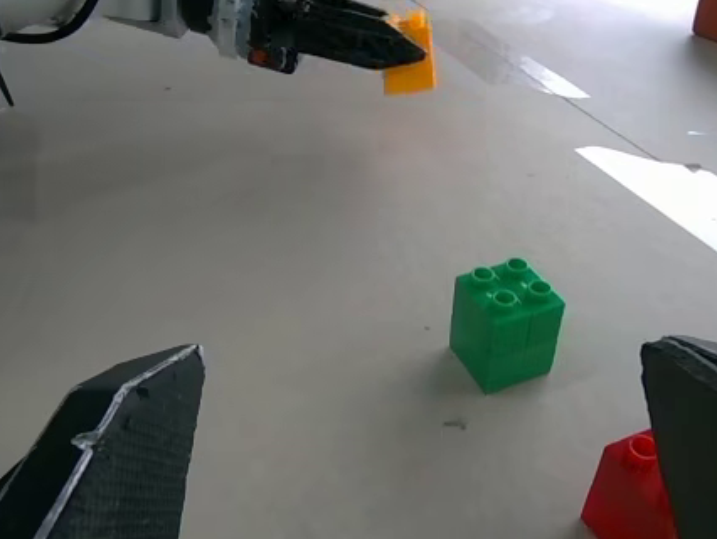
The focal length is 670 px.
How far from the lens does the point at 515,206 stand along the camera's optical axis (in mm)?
362

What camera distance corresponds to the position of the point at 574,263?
1.044 ft

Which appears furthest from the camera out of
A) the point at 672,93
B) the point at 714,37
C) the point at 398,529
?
the point at 714,37

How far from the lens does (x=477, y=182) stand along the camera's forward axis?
38.1cm

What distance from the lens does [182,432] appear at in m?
0.09

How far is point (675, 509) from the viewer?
0.286ft

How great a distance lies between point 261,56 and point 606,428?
0.952 feet

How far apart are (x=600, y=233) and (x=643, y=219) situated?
30 millimetres

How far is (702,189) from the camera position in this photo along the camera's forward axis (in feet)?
1.23

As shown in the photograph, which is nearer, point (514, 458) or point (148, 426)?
point (148, 426)

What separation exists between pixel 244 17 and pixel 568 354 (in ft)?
0.86

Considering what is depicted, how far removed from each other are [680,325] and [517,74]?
291mm

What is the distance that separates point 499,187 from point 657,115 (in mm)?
156

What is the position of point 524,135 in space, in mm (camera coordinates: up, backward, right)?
(87, -430, 107)

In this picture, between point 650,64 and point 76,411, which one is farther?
point 650,64

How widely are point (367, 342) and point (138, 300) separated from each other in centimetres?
11.1

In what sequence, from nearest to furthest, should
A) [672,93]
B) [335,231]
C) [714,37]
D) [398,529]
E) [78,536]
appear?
[78,536]
[398,529]
[335,231]
[672,93]
[714,37]

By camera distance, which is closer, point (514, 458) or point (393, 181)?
point (514, 458)

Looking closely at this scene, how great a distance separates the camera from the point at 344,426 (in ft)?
0.80

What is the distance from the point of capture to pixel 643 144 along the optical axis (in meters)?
0.42

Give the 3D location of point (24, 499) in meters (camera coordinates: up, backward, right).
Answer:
(-0.022, -0.061, -0.031)

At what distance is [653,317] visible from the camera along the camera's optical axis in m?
0.29

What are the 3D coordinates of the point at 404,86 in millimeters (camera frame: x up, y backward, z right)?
(118, -430, 30)
